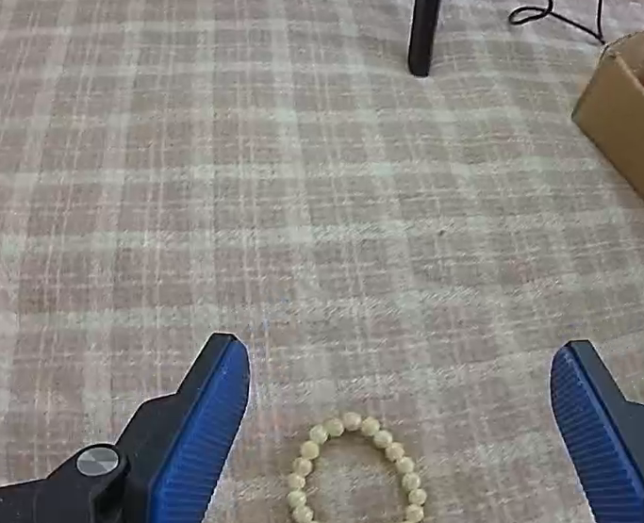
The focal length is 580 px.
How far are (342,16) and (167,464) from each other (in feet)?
1.156

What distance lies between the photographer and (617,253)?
30.0 centimetres

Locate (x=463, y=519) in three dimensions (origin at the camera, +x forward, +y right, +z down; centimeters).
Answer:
(22.5, 5.6, 11.1)

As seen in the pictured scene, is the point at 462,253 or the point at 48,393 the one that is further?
the point at 462,253

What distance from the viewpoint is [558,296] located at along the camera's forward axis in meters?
0.283

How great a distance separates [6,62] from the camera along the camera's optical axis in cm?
31.4

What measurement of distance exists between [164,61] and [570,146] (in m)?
0.259

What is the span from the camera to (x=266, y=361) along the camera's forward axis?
0.825ft

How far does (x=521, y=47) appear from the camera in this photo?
38.2 cm

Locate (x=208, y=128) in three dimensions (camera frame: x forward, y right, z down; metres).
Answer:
(0.309, -0.063, -0.071)

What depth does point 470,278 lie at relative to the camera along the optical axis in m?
0.282

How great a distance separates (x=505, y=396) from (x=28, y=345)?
0.217m

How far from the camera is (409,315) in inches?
10.63

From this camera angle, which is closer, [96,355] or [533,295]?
[96,355]

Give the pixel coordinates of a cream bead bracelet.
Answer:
(357,488)

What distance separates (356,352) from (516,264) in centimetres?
9.9

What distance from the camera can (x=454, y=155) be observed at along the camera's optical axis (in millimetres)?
323

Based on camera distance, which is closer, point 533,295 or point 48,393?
point 48,393
